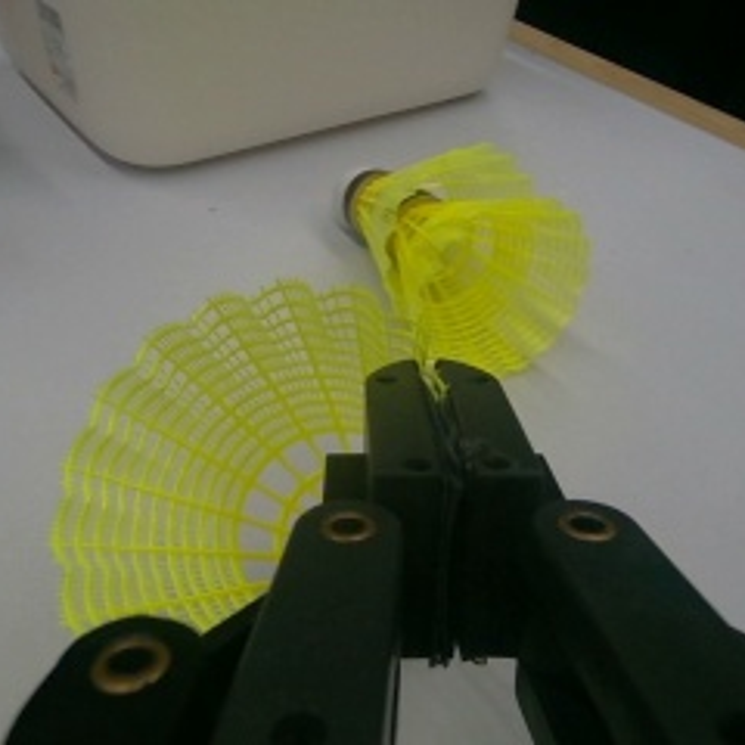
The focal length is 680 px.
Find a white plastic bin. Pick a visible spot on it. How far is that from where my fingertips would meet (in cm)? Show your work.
Where the fingertips would meet: pixel (421, 411), depth ≈ 11.2 cm
White plastic bin: pixel (256, 63), depth ≈ 28.4 cm
Ahead = object depth − fingertip depth = 28.4 − 11.2 = 17.2 cm
Right of the fingertips ≈ -5.6 cm
Down from the fingertips ≈ -13.7 cm
Distance = √(ahead² + right² + down²) = √(17.2² + (-5.6)² + (-13.7)²) = 22.7 cm
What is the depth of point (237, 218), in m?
0.279
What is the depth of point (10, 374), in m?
0.206
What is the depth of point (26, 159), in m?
0.295
